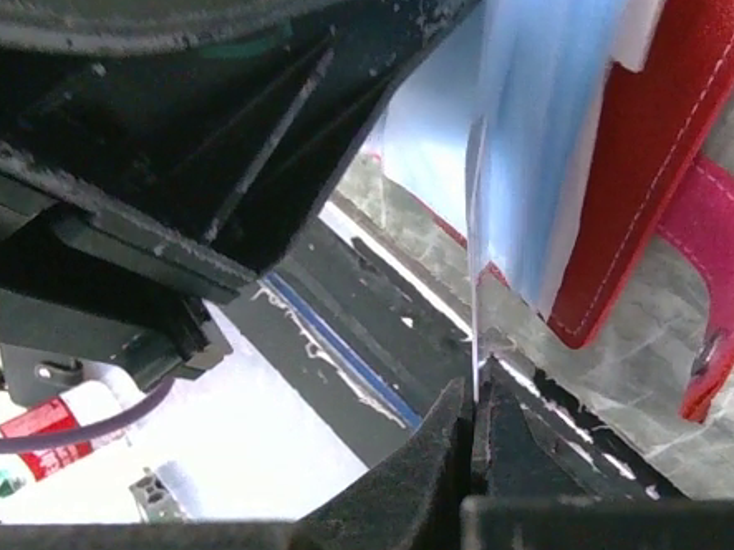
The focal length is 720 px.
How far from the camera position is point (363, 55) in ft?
0.479

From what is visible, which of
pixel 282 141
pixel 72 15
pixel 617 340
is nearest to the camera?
pixel 72 15

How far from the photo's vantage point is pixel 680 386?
15.9 centimetres

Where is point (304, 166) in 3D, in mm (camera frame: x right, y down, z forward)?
(-12, -23, 157)

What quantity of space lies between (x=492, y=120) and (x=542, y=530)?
0.135m

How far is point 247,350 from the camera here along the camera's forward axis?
372mm

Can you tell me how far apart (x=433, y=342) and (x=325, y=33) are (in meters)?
0.127

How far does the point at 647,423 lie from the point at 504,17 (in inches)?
4.09

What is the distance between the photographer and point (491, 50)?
15.2cm

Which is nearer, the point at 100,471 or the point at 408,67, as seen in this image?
the point at 408,67

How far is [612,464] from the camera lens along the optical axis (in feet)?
0.626

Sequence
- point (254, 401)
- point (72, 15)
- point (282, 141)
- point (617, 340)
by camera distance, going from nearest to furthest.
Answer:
point (72, 15)
point (282, 141)
point (617, 340)
point (254, 401)

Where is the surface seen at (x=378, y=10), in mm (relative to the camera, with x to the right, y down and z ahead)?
(3, -49, 139)

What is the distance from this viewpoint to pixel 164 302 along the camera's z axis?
0.145 meters

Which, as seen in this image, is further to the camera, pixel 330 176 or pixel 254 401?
pixel 254 401

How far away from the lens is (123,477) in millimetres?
730

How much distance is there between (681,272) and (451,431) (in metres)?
0.072

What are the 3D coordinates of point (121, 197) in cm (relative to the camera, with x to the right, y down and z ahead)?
(-3.7, -1.2, 12.0)

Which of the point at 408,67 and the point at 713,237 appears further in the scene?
the point at 408,67

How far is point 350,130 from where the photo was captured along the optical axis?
0.517 ft

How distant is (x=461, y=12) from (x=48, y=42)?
0.085 meters

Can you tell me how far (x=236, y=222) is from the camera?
0.153 m

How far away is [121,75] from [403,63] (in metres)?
0.060
